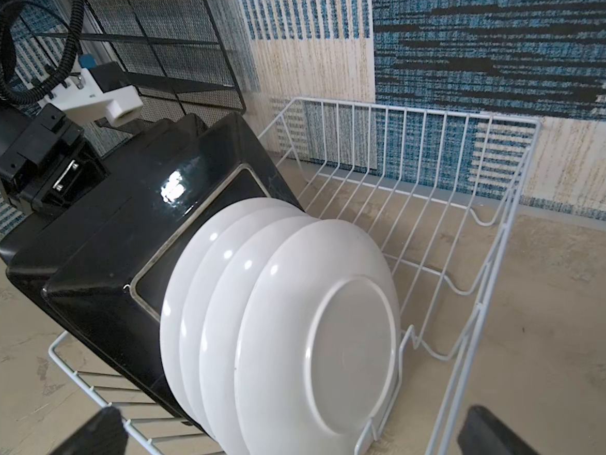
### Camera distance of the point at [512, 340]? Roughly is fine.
36 centimetres

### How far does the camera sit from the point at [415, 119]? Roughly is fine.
50 centimetres

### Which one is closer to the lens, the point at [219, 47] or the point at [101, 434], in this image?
The point at [101, 434]

